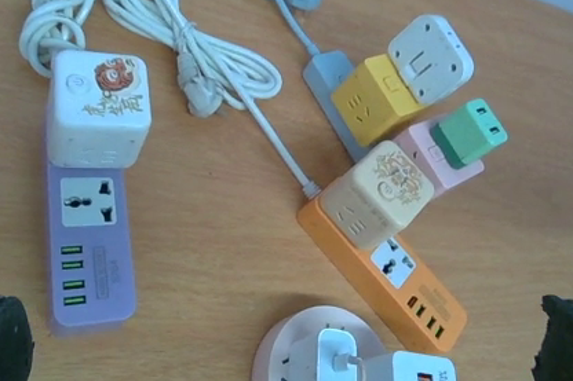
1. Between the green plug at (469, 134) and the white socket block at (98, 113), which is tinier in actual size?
The green plug.
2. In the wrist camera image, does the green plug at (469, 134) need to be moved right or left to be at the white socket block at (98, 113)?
Left.
